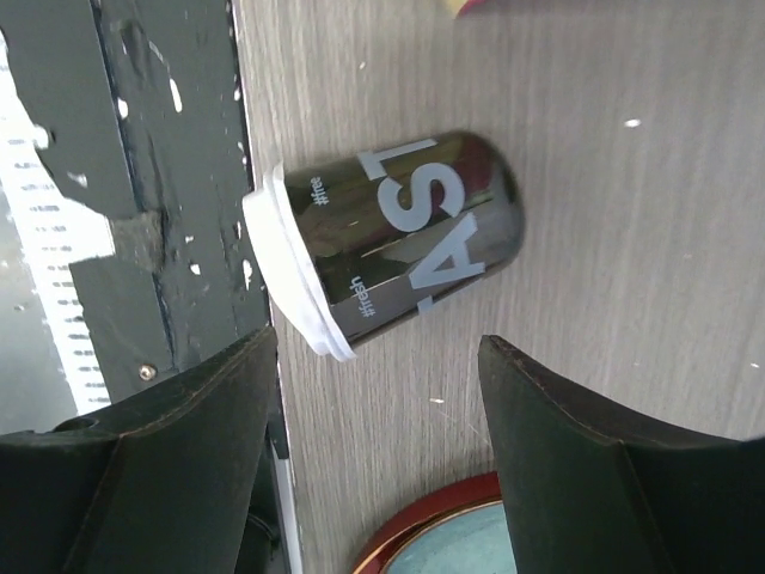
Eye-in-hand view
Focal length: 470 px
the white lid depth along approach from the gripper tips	2.9 cm.
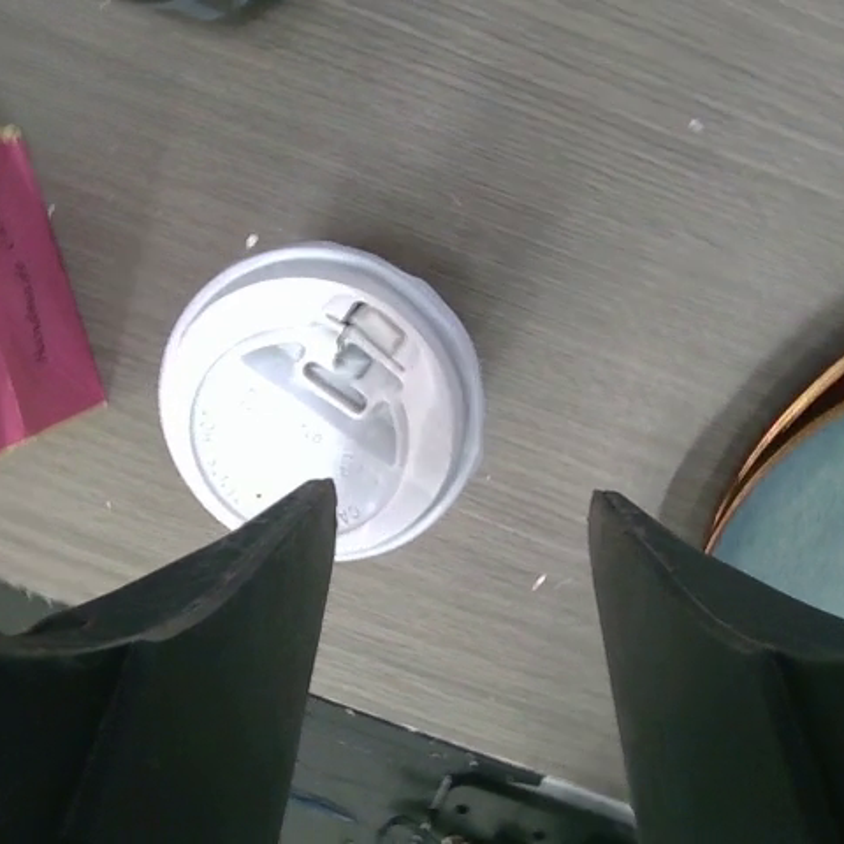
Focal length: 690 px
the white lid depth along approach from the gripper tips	4.2 cm.
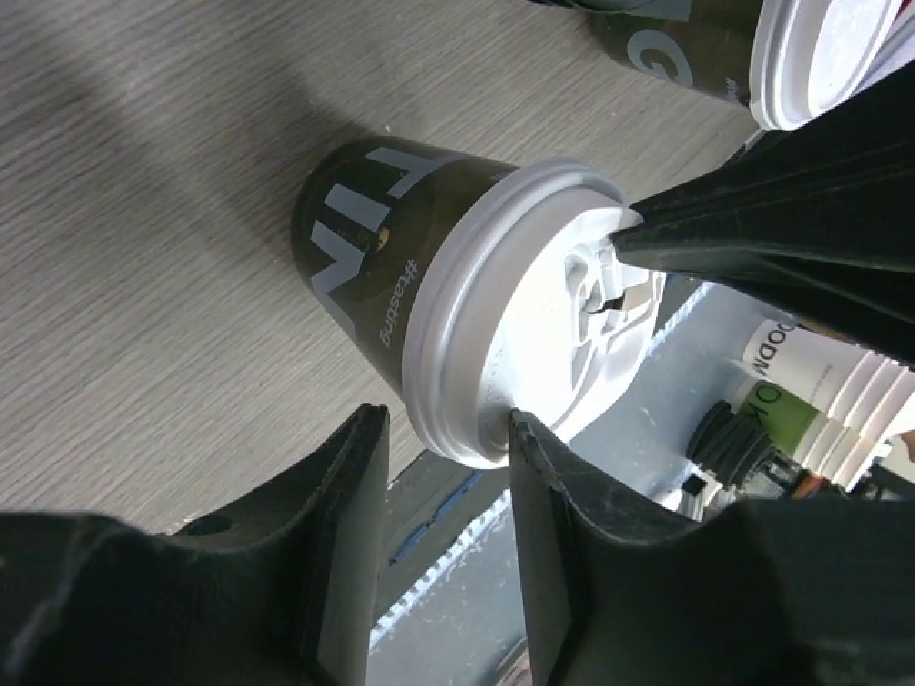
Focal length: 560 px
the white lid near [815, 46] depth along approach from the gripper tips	10.6 cm.
